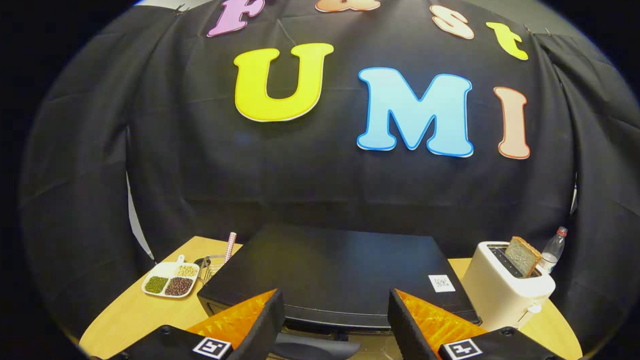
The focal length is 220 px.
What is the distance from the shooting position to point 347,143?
0.598 m

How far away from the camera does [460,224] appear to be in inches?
22.71

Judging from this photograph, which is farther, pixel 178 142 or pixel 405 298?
pixel 178 142

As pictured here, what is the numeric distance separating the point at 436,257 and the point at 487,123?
0.553 meters

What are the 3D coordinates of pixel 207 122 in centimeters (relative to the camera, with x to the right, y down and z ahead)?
(-38.2, -23.2, 64.1)

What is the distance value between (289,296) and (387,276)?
0.124 metres

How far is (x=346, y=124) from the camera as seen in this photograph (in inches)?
23.22

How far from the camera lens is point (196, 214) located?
0.698 metres

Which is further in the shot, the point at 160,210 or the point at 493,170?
the point at 160,210

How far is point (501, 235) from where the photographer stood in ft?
1.817

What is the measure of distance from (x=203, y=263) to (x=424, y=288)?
21.58 inches

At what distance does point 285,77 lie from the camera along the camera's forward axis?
59.5cm

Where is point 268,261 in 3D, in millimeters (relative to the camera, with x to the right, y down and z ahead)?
(-74, 126, 276)

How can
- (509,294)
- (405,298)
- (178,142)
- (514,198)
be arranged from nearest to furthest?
(405,298)
(509,294)
(514,198)
(178,142)

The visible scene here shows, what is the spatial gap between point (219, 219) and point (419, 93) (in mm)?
789

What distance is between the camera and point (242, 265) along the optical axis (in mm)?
259

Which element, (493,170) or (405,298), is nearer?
(405,298)

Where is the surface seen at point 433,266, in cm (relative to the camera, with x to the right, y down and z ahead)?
(15.7, 13.6, 24.9)

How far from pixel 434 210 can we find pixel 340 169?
31.6 cm

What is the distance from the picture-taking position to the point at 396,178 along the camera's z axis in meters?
0.590

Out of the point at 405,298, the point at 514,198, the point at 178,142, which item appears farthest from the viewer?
the point at 178,142

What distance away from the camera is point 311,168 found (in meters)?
0.622

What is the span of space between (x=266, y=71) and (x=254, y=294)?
680 mm
